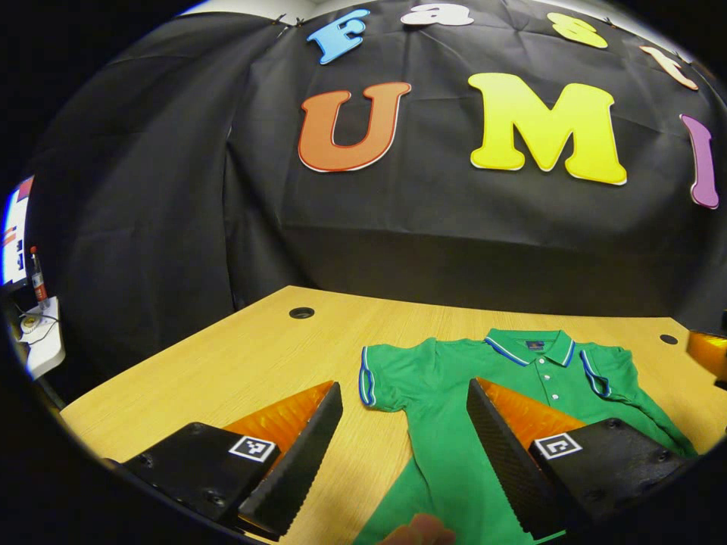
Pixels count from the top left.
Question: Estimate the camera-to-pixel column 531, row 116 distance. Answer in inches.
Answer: 12.4 inches

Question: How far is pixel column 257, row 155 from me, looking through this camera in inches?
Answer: 21.8 inches

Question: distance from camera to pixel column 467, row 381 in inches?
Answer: 10.3 inches

